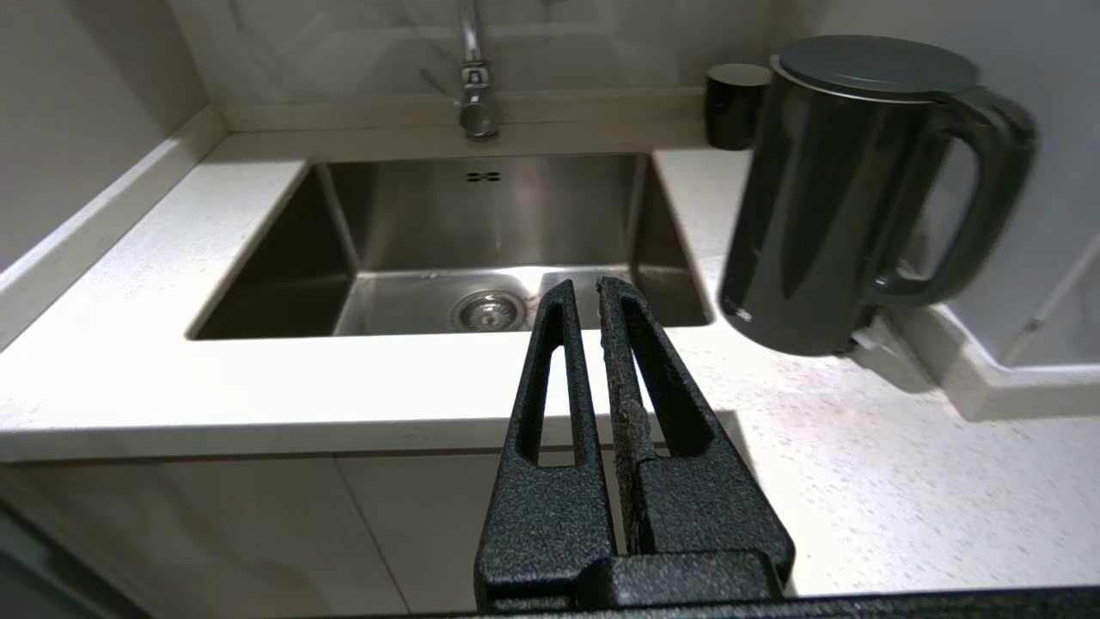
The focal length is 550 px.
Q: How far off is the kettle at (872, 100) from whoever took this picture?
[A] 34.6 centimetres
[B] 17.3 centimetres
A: [A]
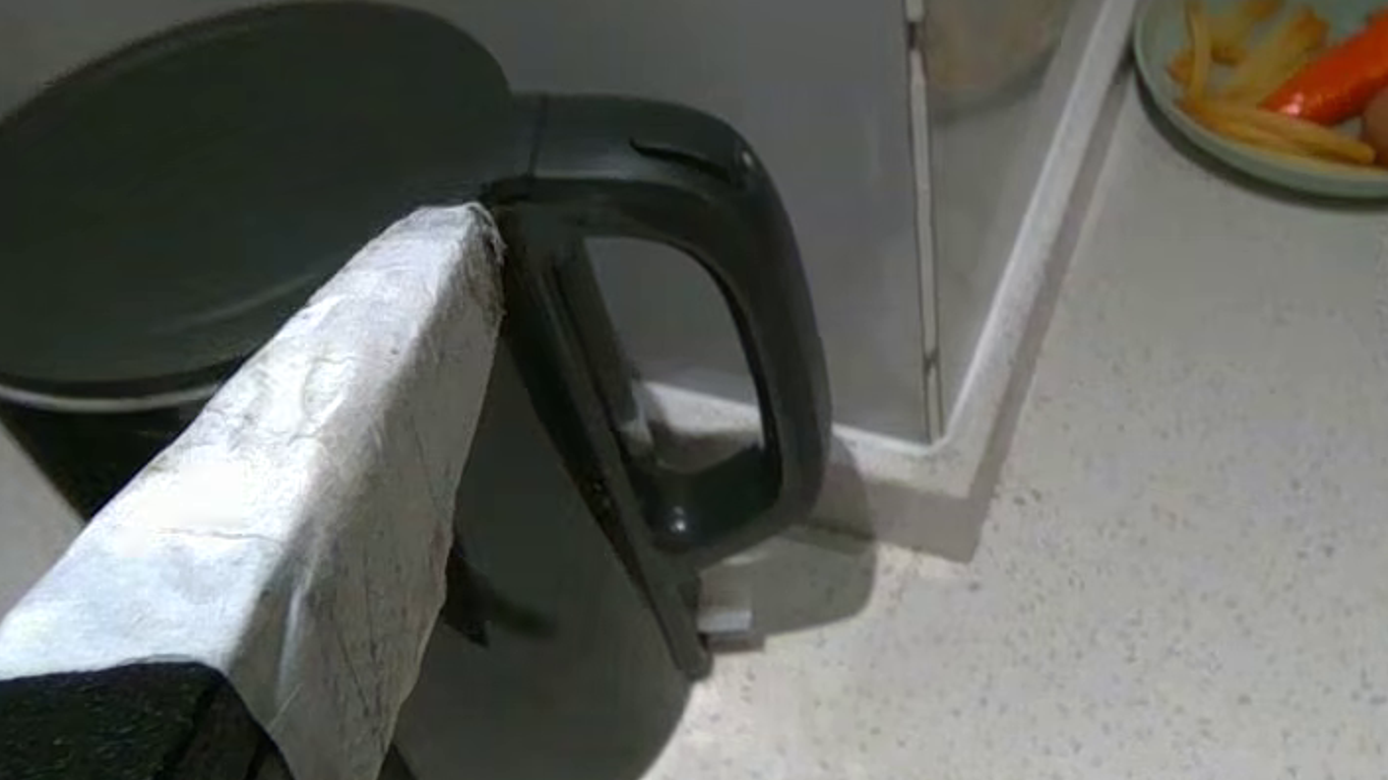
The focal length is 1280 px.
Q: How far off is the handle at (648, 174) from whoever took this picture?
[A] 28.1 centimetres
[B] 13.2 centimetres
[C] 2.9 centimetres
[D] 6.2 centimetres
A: [A]
